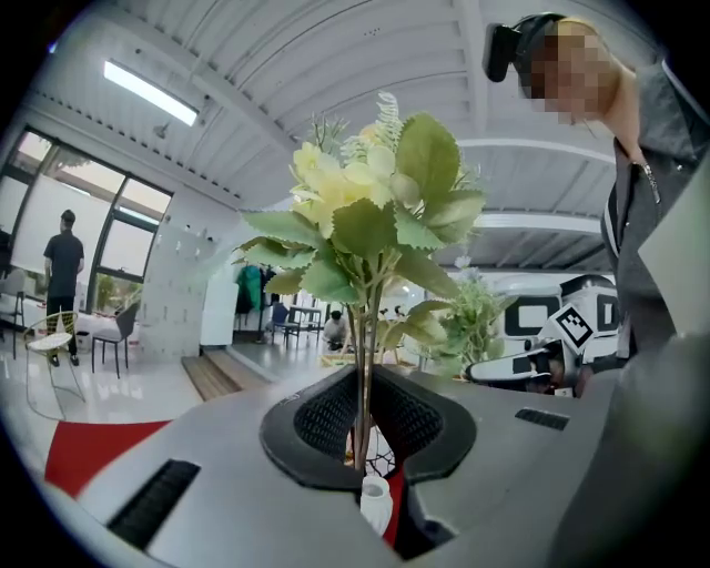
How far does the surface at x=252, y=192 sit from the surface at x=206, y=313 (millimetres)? 2170mm
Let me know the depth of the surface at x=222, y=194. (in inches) 91.8in
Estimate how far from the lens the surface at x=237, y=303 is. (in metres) 2.603m
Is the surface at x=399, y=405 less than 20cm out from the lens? yes
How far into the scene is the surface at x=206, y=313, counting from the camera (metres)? 1.951m
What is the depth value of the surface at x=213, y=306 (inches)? 80.5in
